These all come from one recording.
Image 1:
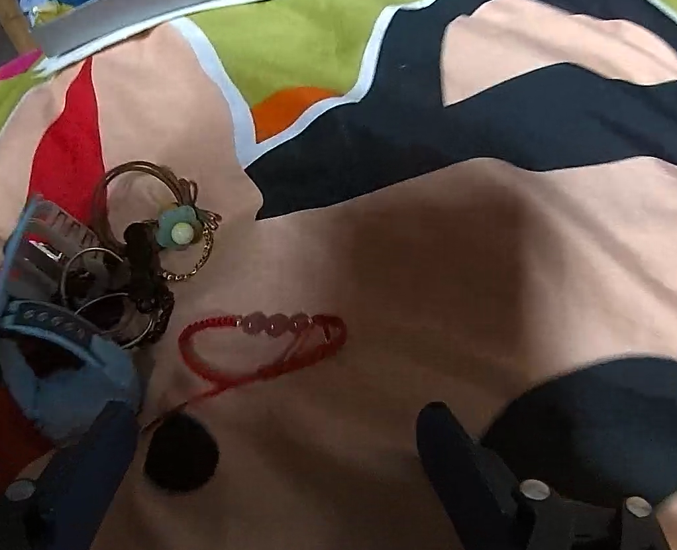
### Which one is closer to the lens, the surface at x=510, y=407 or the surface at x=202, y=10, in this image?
the surface at x=510, y=407

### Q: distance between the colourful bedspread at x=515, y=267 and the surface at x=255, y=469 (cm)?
11.1 centimeters

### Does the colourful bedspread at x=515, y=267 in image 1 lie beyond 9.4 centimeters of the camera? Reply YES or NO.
YES

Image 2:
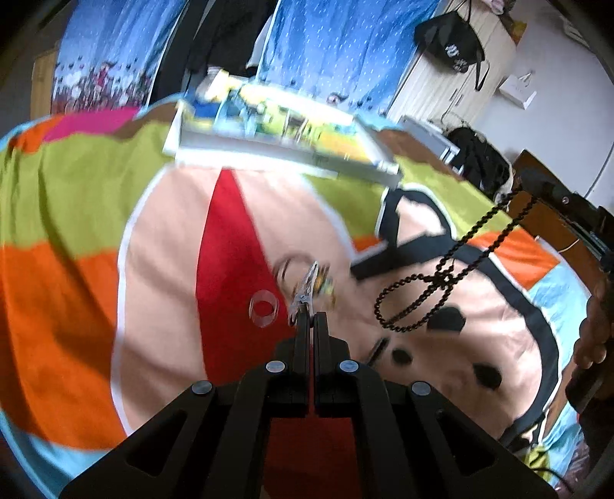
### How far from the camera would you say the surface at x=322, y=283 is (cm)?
28.0 centimeters

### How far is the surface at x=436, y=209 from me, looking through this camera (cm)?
44.6 centimeters

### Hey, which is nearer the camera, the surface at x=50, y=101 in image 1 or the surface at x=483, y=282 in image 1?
the surface at x=483, y=282 in image 1

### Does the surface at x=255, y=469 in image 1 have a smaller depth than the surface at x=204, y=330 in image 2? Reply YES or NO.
YES

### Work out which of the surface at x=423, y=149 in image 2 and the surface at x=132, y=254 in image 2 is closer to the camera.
the surface at x=132, y=254 in image 2

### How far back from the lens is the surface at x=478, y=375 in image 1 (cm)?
13.5 centimeters

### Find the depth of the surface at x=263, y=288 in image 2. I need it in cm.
24.9 centimeters

